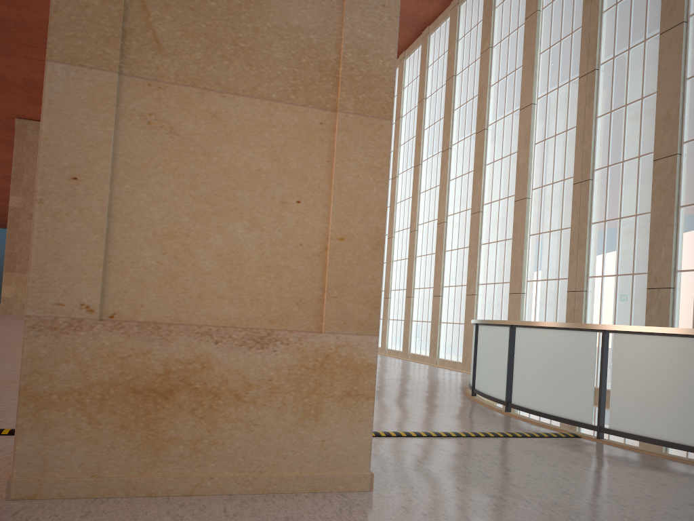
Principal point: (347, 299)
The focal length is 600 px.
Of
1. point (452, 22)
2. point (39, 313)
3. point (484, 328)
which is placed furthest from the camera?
point (452, 22)

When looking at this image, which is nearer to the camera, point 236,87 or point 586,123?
point 236,87

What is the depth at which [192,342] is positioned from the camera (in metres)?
5.17

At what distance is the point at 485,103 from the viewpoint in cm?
2538

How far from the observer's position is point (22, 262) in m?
53.1

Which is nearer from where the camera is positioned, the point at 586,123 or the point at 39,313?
the point at 39,313

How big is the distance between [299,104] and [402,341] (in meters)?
27.0

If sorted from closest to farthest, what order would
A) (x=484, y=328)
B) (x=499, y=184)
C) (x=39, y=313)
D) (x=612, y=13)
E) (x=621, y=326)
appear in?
(x=39, y=313), (x=621, y=326), (x=484, y=328), (x=612, y=13), (x=499, y=184)

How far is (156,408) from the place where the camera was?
508 centimetres

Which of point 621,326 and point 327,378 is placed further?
point 621,326

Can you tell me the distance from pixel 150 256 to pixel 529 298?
1846 centimetres

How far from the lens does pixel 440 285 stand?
1111 inches

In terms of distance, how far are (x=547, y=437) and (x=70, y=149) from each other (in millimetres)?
7536

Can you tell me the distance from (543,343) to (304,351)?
6.28 metres

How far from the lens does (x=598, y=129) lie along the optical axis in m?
18.8

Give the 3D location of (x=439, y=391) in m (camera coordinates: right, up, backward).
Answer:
(2.24, -2.20, -14.50)

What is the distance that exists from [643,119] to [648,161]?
4.24 feet

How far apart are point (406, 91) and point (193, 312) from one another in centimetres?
3199

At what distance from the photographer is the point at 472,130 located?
26658mm

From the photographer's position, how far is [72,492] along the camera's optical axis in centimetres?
485

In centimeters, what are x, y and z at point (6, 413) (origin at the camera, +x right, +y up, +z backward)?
(-466, -155, -820)

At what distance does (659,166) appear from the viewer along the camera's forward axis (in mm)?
16169

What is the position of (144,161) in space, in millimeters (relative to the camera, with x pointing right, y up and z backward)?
(-1720, 1173, -5099)
